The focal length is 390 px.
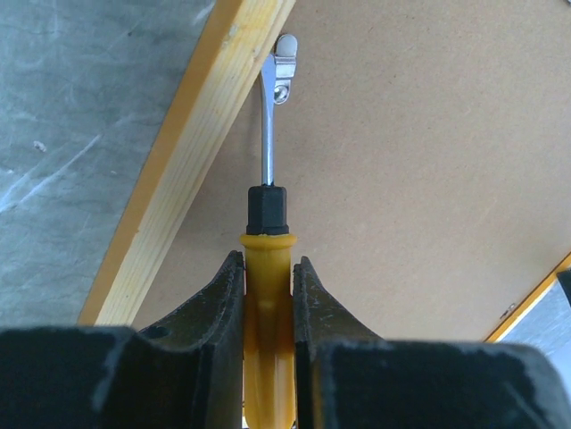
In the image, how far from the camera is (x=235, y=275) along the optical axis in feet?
0.38

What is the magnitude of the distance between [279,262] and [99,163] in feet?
0.24

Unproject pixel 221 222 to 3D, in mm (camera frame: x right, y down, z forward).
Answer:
(-29, 4, 174)

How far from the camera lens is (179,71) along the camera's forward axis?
5.07 inches

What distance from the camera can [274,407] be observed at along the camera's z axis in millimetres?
119

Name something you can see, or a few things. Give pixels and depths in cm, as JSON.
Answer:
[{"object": "screwdriver", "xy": [268, 206], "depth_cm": 12.8}]

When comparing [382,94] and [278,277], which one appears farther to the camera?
[382,94]

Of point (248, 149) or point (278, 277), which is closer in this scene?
point (278, 277)

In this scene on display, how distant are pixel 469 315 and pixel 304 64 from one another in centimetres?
31.3

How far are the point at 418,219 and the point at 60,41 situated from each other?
0.19 m

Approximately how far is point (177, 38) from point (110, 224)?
7.4 centimetres

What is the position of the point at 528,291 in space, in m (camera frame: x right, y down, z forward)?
(0.257, 0.081, 0.398)

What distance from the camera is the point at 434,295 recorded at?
0.30 m

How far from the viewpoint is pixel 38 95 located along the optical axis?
11.5cm

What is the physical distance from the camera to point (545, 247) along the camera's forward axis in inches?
13.64

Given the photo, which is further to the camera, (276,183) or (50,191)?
(276,183)

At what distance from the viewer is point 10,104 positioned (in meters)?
0.11

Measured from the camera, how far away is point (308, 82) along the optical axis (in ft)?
0.48
